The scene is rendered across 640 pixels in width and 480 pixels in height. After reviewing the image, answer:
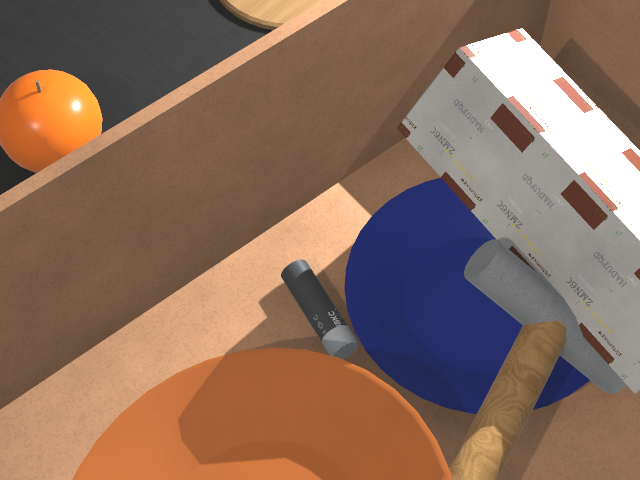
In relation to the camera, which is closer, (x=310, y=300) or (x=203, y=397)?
(x=203, y=397)

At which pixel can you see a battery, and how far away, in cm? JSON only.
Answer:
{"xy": [319, 309], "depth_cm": 73.9}

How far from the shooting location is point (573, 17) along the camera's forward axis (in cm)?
82.5

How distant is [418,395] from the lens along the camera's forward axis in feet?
2.313

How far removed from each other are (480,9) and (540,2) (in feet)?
0.225

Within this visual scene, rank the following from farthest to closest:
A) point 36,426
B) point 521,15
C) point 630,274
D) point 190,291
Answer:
point 521,15
point 190,291
point 36,426
point 630,274

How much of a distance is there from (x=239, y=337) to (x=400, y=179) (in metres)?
0.154

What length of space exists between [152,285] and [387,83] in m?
0.188

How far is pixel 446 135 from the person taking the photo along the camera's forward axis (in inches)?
27.51

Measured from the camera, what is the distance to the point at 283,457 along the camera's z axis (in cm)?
67.4

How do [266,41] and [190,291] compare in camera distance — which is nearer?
[266,41]

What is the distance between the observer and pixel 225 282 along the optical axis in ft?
2.527

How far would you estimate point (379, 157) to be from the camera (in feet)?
2.697

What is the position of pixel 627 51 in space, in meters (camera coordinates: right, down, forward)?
(0.197, -0.121, 0.800)

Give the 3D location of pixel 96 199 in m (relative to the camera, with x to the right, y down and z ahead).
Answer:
(-0.115, -0.021, 0.643)

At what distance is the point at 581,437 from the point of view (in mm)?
715

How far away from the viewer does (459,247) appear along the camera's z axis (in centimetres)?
78.0

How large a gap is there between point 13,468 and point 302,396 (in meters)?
0.171
